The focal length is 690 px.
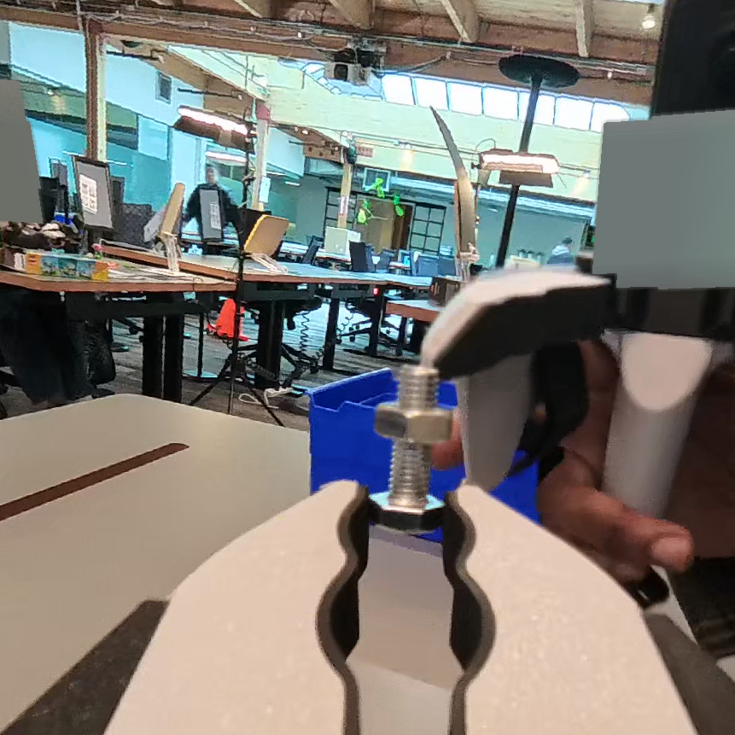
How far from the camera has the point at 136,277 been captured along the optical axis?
286.2cm

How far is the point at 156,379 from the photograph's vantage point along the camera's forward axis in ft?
11.506

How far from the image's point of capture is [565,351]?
21.7cm

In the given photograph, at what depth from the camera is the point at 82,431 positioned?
0.726m

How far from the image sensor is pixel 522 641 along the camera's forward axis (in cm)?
8.1

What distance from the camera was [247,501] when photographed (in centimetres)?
59.3

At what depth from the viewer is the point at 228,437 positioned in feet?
2.574

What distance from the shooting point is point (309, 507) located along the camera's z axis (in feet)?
0.373
